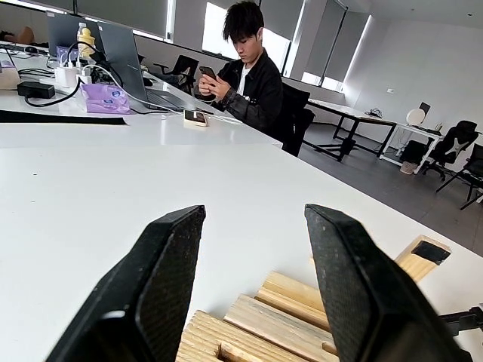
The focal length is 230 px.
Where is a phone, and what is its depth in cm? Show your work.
Position in the image: (193, 117)
Endpoints: (184, 117), (206, 119)
Apparent span = sqrt((206 - 184)**2 + (119 - 117)**2) = 22 px
Actual span ~ 8.3 cm
Distance = focal length * actual span / apparent span = 230 * 8.3 / 22 = 86.8 cm
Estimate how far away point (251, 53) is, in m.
1.065
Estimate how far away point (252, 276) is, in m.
0.297
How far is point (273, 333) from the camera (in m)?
0.210
